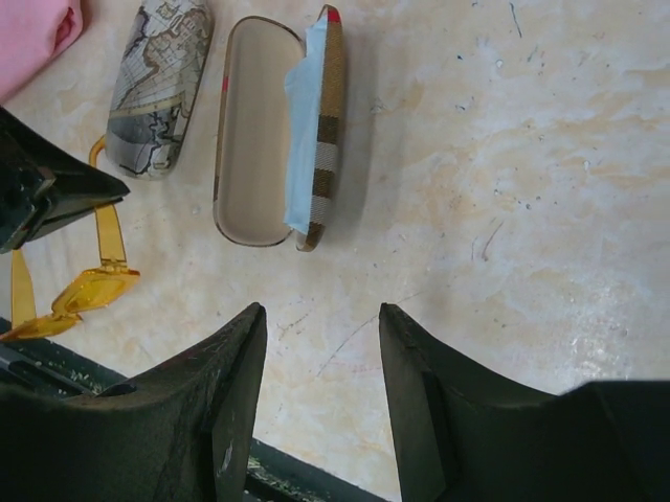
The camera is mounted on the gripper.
To reach the sunglasses near (90, 293), the hand has to go left.
Taken left-right from the claw, the light blue cloth near (303, 126) is located 0.02 m to the left.
The gap between the jaw tips and the map-print case near (157, 83) is about 0.27 m.
